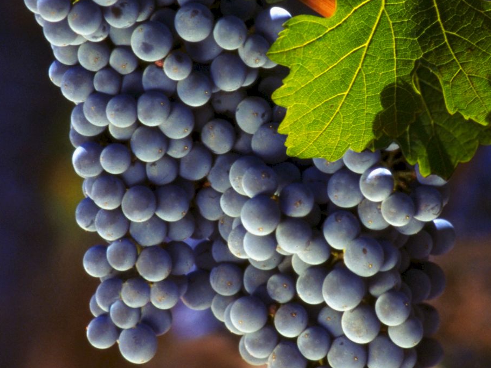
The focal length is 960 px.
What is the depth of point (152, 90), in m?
0.291
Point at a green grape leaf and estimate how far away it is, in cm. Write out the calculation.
Position in the image: (440, 132)
Endpoints: (418, 70), (453, 168)
Size in pixels = √((453 - 418)² + (168 - 70)²) = 104 px
Physical size ≈ 3.1 cm
Depth = focal length · physical size / size in pixels = 960 · 3.1 / 104 = 28.6 cm
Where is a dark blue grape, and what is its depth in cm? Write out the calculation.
Position in the image: (151, 41)
Endpoints: (131, 48), (171, 34)
Size in pixels = √((171 - 131)² + (48 - 34)²) = 42 px
Physical size ≈ 1.3 cm
Depth = focal length · physical size / size in pixels = 960 · 1.3 / 42 = 29.7 cm
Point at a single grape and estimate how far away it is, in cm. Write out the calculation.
Position in the image: (138, 344)
Endpoints: (119, 349), (155, 338)
Size in pixels = √((155 - 119)² + (349 - 338)²) = 38 px
Physical size ≈ 1.2 cm
Depth = focal length · physical size / size in pixels = 960 · 1.2 / 38 = 30.3 cm
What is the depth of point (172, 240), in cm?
30.7
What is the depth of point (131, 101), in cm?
28.9
